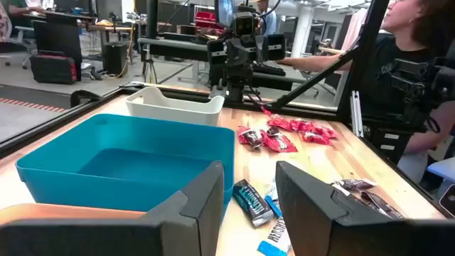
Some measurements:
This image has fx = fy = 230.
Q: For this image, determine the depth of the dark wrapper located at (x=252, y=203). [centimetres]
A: around 32.4 cm
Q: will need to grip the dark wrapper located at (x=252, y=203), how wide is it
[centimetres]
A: around 3.1 cm
